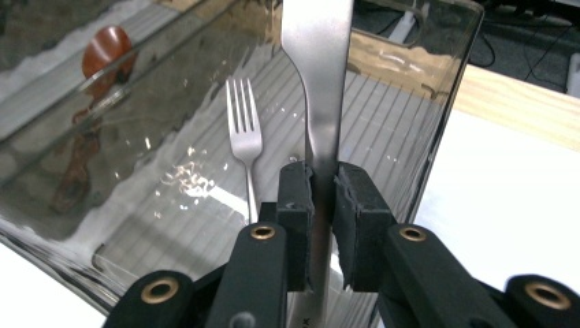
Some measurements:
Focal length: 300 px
Say how far the surface at (335, 77) is from the fork seen at (244, 129). Measure in centimetres.
Answer: 14.4
In this picture, how far from the camera is the fork seen at (244, 129), in centimetres?
Answer: 22.7
Estimate depth: the flat steel utensil handle seen at (318, 75). Measure in centimetres.
Answer: 9.2
How far is the surface at (426, 88) from where the picture was taken, in centimetres?
Answer: 25.6
